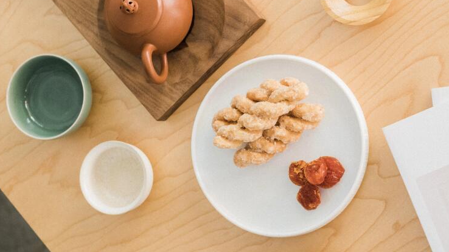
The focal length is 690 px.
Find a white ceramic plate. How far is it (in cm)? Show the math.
Position in the image: (271, 179)
Endpoints: (227, 218), (339, 79)
Size in the image = √((339 - 227)² + (218 - 79)²) = 179 px
True size ≈ 16.0 cm
Depth = focal length × true size / size in the image = 690 × 16.0 / 179 = 61.7 cm
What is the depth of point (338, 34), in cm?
61.8
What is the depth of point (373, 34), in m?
0.612
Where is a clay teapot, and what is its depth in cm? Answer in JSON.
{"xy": [148, 14], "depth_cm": 58.4}
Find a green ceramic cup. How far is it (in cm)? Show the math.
Position in the image: (48, 96)
Endpoints: (16, 125), (80, 68)
Size in the image = √((80 - 16)² + (125 - 68)²) = 86 px
True size ≈ 8.2 cm
Depth = focal length × true size / size in the image = 690 × 8.2 / 86 = 65.8 cm
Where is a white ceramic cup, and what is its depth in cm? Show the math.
Position in the image: (115, 177)
Endpoints: (82, 192), (149, 163)
Size in the image = √((149 - 82)² + (192 - 163)²) = 73 px
True size ≈ 6.8 cm
Depth = focal length × true size / size in the image = 690 × 6.8 / 73 = 64.3 cm
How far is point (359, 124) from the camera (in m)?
0.589
